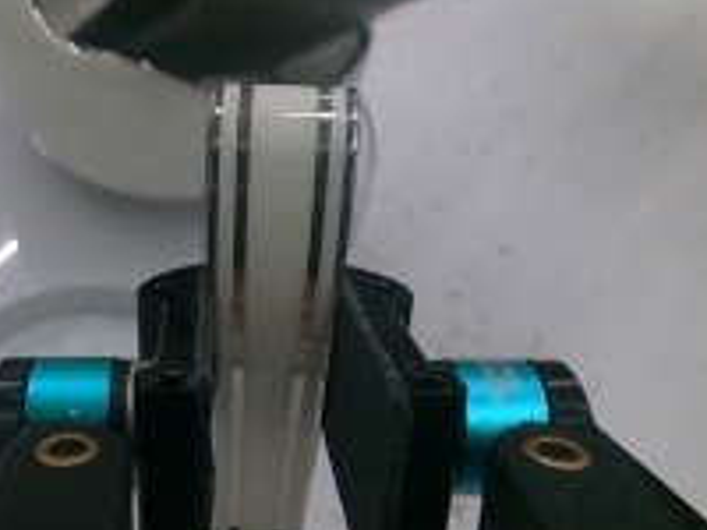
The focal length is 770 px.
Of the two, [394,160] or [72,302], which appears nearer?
[72,302]

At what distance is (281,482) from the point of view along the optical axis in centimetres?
10.2

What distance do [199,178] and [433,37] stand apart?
19.5cm

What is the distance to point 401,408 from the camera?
0.078m

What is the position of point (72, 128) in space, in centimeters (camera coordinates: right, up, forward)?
(-8.5, 4.2, 22.6)

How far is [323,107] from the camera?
9.5 centimetres

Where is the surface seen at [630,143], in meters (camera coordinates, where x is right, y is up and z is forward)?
(0.120, 0.053, 0.375)

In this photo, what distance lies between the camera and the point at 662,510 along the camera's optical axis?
68 mm

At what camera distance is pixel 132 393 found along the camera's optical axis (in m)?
0.074

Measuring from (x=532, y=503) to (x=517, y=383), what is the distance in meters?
0.019

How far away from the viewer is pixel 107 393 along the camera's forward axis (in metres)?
0.079

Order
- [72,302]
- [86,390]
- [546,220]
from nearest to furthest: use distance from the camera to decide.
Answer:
[86,390] → [72,302] → [546,220]

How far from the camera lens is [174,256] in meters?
0.264

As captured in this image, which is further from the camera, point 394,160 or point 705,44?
point 705,44

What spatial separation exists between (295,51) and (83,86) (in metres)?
0.062

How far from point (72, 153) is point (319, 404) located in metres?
0.167

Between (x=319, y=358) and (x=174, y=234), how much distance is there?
0.181 meters

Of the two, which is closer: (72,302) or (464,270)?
(72,302)

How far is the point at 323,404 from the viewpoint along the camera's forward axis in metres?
0.103

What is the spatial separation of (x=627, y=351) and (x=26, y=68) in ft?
0.744

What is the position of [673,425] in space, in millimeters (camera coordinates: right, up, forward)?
(106, -55, 281)

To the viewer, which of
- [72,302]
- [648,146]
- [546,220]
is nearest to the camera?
[72,302]

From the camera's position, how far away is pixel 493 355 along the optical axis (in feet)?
0.932
